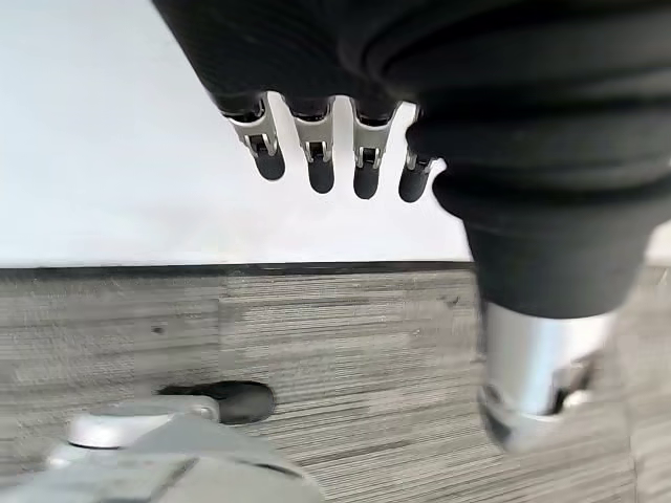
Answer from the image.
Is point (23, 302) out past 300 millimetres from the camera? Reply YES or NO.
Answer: YES
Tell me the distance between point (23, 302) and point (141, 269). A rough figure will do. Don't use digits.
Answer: One hundred sixty-three millimetres
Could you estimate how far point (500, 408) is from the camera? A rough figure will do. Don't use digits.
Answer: Ninety-one millimetres
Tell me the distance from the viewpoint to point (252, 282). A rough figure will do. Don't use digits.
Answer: Five hundred seventy-two millimetres
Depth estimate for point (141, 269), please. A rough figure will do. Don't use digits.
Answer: Five hundred twenty-three millimetres
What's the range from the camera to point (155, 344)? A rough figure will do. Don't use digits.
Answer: Five hundred twenty-one millimetres
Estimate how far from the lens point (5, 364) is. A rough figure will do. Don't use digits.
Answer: Four hundred sixty-six millimetres
